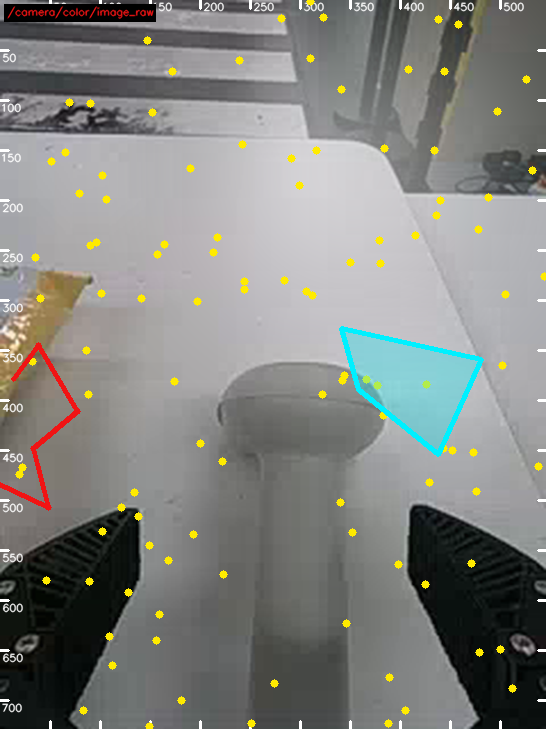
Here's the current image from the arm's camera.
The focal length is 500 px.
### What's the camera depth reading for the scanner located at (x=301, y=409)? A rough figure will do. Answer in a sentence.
The scanner located at (x=301, y=409) lies at roughly 17 cm from the camera.

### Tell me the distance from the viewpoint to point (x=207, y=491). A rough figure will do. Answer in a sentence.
Point (x=207, y=491) appears at a camera distance of 23 cm.

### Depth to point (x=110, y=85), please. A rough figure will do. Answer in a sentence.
Point (x=110, y=85) appears at a camera distance of 248 cm.

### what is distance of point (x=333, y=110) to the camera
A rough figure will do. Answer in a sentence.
In camera coordinates, point (x=333, y=110) has a depth of 242 cm.

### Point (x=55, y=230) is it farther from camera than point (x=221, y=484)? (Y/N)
Y

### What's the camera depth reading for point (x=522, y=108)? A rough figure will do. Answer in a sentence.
Point (x=522, y=108) sits 192 cm from the camera.

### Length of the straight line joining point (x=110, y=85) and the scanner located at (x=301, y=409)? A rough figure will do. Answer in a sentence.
The direct distance between point (x=110, y=85) and the scanner located at (x=301, y=409) works out to 287 cm.

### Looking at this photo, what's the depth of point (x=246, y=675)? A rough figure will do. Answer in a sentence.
Point (x=246, y=675) is at a depth of 19 cm.

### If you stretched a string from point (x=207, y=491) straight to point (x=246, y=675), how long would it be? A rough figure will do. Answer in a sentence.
The distance from point (x=207, y=491) to point (x=246, y=675) is 7 cm.

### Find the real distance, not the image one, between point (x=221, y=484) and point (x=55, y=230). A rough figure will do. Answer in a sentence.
Measured point to point, point (x=221, y=484) and point (x=55, y=230) are 24 cm apart.

